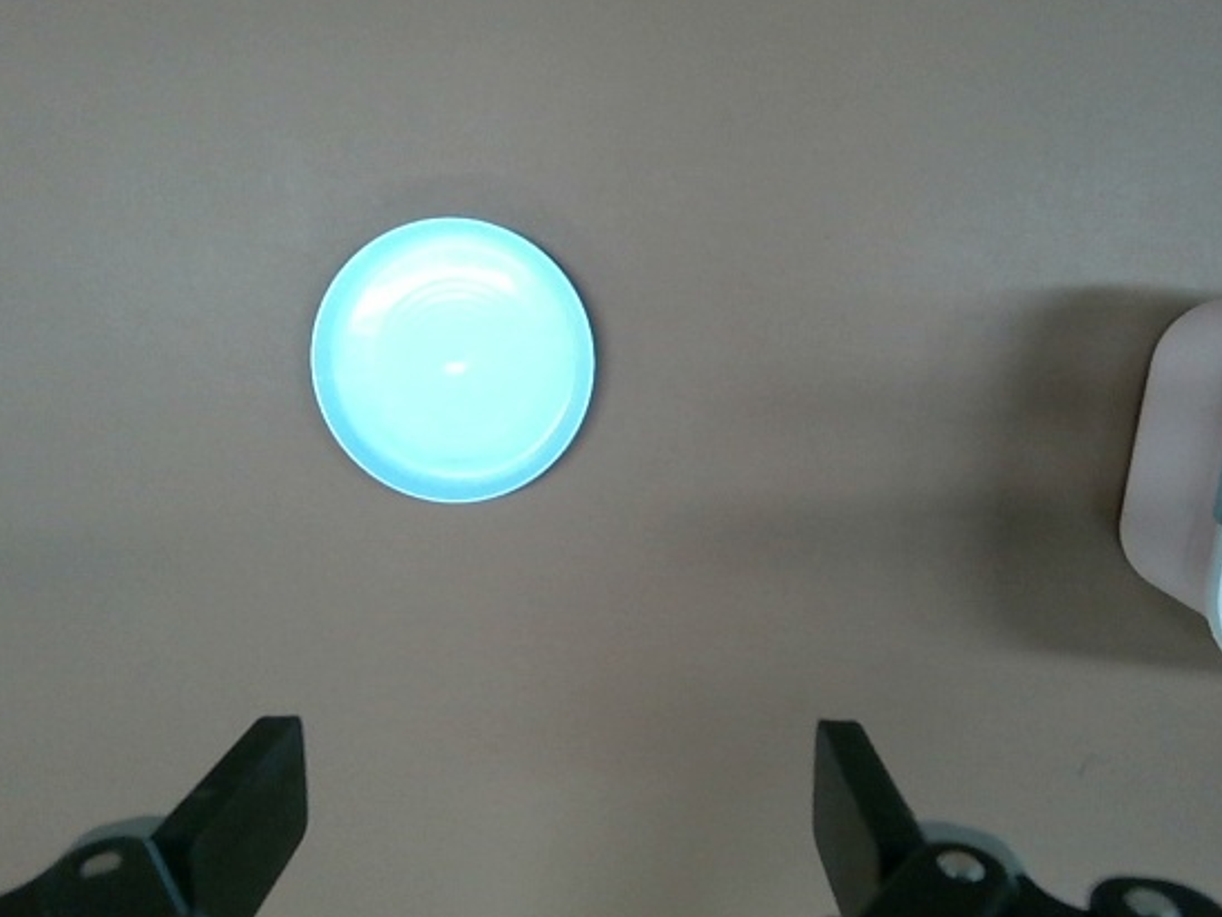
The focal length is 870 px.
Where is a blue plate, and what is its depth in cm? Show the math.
Location: (451, 353)
Edges: (313, 360), (594, 360)
Size in pixels = 594 − 313 = 281 px
Actual size ≈ 18.7 cm
Depth = focal length × actual size ÷ size in pixels = 870 × 18.7 ÷ 281 = 57.9 cm
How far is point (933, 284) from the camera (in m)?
0.57
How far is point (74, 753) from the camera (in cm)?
62.2
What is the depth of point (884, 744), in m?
0.61
